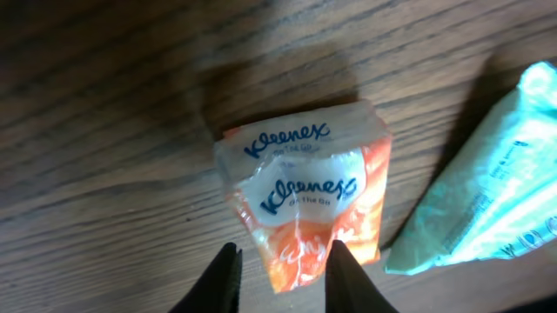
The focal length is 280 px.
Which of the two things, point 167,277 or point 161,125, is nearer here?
point 161,125

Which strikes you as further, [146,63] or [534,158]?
[534,158]

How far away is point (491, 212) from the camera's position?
0.122 metres

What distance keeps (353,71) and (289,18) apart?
1.12 inches

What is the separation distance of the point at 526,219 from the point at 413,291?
14.0 centimetres

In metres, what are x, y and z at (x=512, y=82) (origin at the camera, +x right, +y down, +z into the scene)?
(0.092, -0.030, 0.110)

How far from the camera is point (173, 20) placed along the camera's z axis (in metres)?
0.074

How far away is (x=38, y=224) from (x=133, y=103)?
71mm

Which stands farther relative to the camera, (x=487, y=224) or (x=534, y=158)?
(x=487, y=224)

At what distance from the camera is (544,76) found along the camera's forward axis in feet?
0.343

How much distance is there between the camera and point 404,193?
145 millimetres

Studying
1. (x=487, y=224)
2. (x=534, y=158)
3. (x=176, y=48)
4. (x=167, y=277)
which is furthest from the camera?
(x=167, y=277)

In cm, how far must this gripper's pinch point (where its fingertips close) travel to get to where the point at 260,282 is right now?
9.5

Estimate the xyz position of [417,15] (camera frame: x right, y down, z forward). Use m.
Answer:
(0.042, -0.043, 0.085)

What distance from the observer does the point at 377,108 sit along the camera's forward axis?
0.106m

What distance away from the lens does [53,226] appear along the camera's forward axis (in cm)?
11.2

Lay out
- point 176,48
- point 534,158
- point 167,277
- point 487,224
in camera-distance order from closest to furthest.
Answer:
point 176,48, point 534,158, point 487,224, point 167,277

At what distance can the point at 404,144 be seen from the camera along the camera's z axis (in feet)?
0.398

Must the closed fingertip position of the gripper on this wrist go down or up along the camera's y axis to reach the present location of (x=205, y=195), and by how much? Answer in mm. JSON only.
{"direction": "up", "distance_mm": 18}

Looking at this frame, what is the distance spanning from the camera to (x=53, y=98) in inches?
3.17

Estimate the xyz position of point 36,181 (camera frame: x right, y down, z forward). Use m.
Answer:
(-0.085, 0.008, 0.097)

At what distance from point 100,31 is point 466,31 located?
0.360 ft

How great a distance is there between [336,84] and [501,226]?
0.110 meters

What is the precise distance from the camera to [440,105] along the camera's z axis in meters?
0.111

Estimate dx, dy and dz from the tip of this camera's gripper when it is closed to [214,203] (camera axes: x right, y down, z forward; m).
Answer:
(-0.027, -0.014, 0.027)

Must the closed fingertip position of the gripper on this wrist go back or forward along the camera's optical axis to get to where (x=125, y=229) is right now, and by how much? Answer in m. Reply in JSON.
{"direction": "forward", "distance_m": 0.027}

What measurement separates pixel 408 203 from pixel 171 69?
13.3 centimetres
